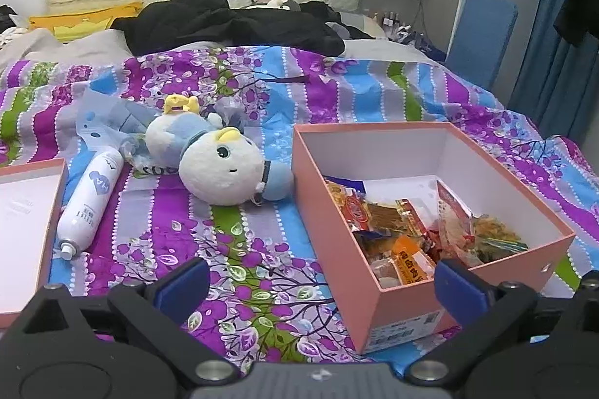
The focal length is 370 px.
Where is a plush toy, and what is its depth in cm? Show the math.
Location: (219, 164)
Edge pixels: (192, 193), (239, 130)
Apparent span = sqrt((239 - 192)^2 + (193 - 130)^2) = 79 px
True span ≈ 11.7 cm
Distance = focal length * true span / apparent span = 370 * 11.7 / 79 = 54.8 cm
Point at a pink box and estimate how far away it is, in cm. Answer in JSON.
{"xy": [378, 318], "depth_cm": 33.2}
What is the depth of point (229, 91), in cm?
75.1
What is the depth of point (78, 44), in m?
0.96
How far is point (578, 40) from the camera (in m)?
1.25
